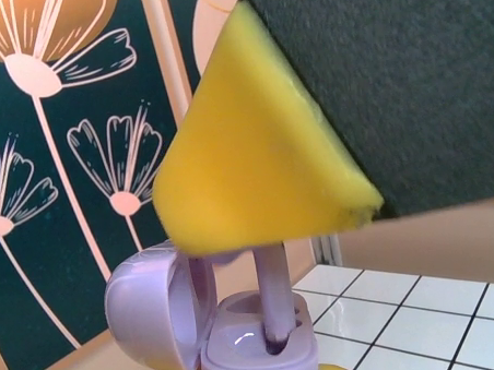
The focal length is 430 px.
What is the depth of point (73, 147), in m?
0.49
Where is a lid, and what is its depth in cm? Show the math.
Pixel: (160, 294)
Endpoints: (140, 362), (178, 249)
Size in pixels = √((178 − 140)² + (362 − 249)²) = 119 px
Physical size ≈ 2.1 cm
Distance from the camera = focal length × physical size ÷ size in pixels = 430 × 2.1 ÷ 119 = 7.6 cm
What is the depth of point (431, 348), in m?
0.53
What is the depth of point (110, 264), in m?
0.53
